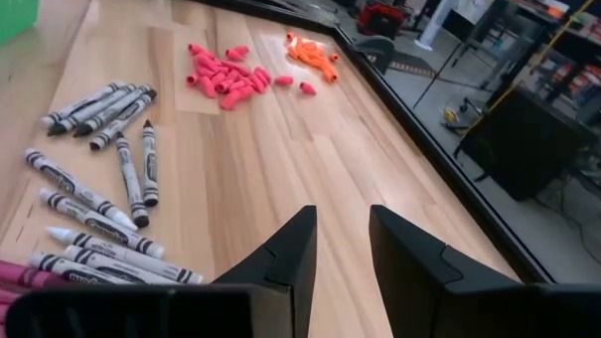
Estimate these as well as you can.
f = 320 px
Left or right: which way must the jaws travel to line up with the green tray at pixel (x=21, y=5)?
Pretty sure it's left.
Measure the gap from the fingertips to the silvery crayon at pixel (x=70, y=184). (Unit: m) Roughly is fine.
The gap is 0.19 metres.
Is the green tray at pixel (x=21, y=5) still farther away than 0.1 metres along the line the tool tip is pointing?
yes
Depth reading at the grey crayon at pixel (x=102, y=139) in m? Roughly is fine.
Maybe 0.24 metres.
Relative to my fingertips, how far to the side is the grey crayon at pixel (x=102, y=139) in m? Roughly is fine.
0.17 metres to the left.
